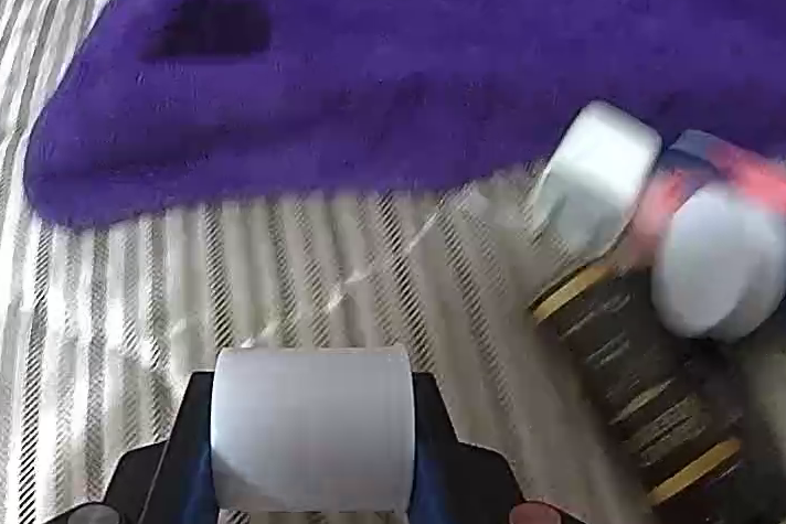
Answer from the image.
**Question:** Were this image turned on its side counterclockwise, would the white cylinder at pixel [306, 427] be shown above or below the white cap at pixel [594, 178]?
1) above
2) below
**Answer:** 2

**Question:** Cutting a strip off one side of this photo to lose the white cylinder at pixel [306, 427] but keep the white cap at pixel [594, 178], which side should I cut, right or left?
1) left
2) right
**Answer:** 1

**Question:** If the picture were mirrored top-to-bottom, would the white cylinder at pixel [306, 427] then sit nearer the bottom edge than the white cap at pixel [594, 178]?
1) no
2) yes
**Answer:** 1

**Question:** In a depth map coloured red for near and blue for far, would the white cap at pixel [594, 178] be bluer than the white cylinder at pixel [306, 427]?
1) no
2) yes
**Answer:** 2

